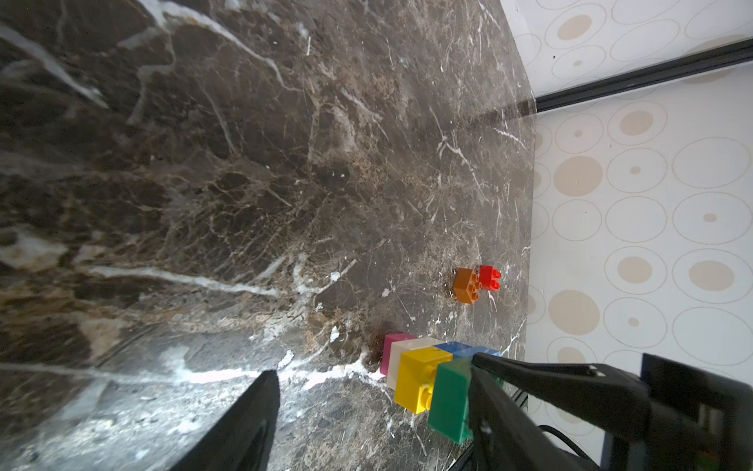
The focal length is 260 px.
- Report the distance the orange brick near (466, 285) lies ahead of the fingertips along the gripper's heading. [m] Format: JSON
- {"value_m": 0.208}
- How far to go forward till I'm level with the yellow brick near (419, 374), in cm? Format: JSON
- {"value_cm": 5.6}
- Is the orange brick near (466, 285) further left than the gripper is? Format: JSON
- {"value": false}
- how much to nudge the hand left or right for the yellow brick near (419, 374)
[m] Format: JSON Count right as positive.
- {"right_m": 0.031}
